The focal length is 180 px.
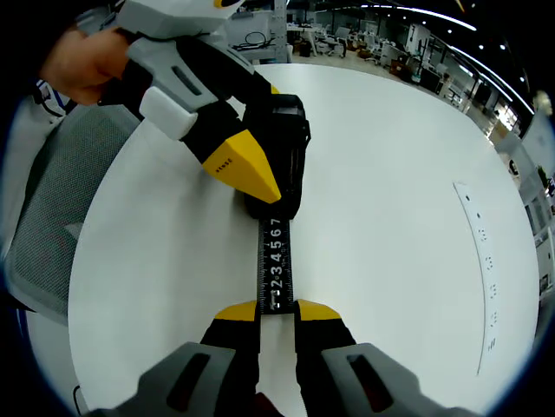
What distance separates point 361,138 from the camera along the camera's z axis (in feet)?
0.698

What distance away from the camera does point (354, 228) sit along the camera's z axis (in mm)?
151

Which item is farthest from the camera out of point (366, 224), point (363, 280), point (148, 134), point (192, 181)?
point (148, 134)

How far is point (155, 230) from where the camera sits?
0.501 feet

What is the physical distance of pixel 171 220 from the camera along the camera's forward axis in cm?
15.8

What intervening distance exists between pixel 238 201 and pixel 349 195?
106 millimetres

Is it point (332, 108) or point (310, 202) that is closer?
point (310, 202)

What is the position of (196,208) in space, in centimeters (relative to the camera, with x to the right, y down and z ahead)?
(-8.1, -0.6, 16.4)

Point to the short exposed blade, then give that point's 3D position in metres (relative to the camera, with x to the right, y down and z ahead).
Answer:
[276, 261], at (-0.003, 0.033, 0.125)

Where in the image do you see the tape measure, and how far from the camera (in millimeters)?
(279, 148), 106 millimeters

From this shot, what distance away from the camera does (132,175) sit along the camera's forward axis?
0.194 metres

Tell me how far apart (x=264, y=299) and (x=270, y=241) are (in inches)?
1.66

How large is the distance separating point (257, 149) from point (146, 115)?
6.5cm

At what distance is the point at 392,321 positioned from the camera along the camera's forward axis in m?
0.110

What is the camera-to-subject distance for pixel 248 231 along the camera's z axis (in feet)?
0.497

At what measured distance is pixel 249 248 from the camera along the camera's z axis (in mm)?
144

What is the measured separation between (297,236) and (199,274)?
8.6cm

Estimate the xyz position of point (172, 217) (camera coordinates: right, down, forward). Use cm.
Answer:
(-10.7, 0.3, 15.9)

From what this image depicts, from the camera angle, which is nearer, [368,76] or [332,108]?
[332,108]
